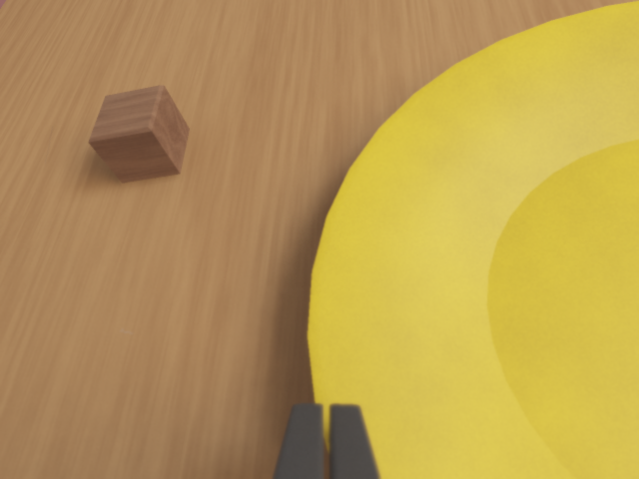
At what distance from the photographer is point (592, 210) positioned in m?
0.140

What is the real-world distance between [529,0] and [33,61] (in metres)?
0.251

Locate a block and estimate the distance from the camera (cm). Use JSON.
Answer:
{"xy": [141, 134], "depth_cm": 17.3}

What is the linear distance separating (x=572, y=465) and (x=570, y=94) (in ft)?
0.360

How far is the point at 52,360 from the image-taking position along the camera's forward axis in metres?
0.156

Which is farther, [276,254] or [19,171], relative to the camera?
[19,171]

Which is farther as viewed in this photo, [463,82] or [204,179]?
[204,179]

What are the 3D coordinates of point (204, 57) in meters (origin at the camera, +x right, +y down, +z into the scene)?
(-0.055, -0.086, 0.234)

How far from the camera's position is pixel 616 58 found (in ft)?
0.512

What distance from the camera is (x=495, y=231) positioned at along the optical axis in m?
0.142

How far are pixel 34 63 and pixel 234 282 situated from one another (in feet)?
0.655

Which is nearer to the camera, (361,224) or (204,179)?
(361,224)

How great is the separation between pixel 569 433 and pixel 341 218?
0.075m

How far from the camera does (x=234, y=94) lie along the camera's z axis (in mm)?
213

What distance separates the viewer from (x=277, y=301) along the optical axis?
0.493 ft

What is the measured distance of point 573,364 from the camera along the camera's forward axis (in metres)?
0.118

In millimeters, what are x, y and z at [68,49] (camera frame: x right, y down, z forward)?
(-136, -103, 267)

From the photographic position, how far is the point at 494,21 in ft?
0.663
